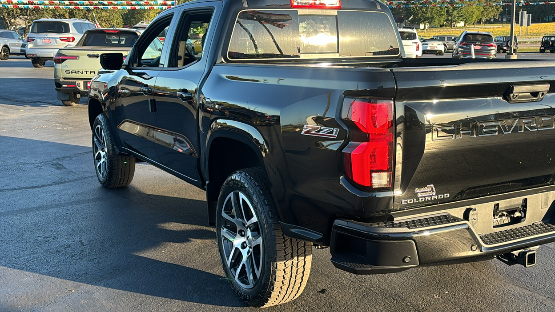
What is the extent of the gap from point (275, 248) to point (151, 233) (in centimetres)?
199

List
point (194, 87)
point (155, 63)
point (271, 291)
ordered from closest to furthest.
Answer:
point (271, 291) < point (194, 87) < point (155, 63)

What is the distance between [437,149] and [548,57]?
39.3 m

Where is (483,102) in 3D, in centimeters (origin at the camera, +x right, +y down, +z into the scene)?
(104, -27, 285)

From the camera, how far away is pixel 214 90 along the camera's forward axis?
3889 mm

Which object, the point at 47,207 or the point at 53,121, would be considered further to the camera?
the point at 53,121

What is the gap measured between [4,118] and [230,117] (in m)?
9.87

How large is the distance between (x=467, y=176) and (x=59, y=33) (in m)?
22.8

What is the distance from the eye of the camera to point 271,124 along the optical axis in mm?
3209

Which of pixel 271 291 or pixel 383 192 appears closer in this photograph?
pixel 383 192

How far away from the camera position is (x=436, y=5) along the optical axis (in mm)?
61044

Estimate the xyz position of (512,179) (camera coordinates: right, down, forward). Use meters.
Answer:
(1.27, 0.13, 3.08)

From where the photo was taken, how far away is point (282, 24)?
4.37m

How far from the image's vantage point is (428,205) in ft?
9.43

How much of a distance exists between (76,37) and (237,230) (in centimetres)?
2140

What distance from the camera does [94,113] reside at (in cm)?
677

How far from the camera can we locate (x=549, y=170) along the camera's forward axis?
3.20 meters

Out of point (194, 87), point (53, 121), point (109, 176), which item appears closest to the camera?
point (194, 87)

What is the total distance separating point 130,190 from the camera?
6.36 meters

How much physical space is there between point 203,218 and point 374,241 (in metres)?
2.91

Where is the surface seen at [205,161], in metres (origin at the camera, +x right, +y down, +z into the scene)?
(-0.52, 0.04, 4.04)

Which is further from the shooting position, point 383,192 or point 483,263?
point 483,263

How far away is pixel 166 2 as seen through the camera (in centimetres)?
4453
